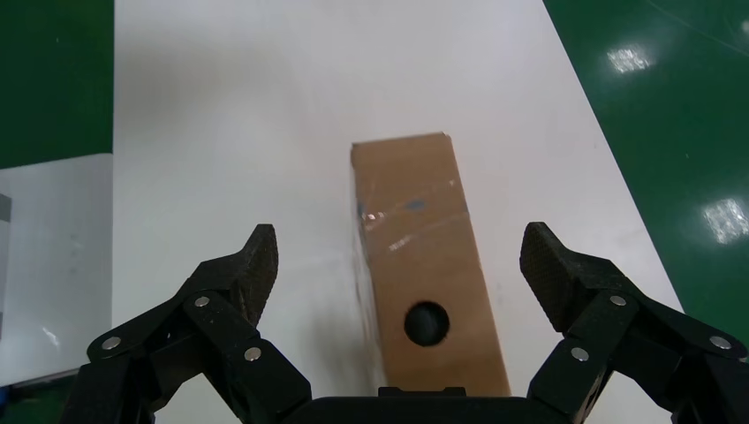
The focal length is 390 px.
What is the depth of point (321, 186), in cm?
44.7
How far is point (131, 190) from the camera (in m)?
0.439
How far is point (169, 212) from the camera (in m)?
0.432
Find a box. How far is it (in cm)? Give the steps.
Location: (433, 309)
Endpoints: (371, 281), (479, 260)
Size in pixels = √((479 - 371)² + (281 - 260)²) = 110 px
Physical size ≈ 4.9 cm
Distance from the camera = focal length × physical size / size in pixels = 390 × 4.9 / 110 = 17.4 cm
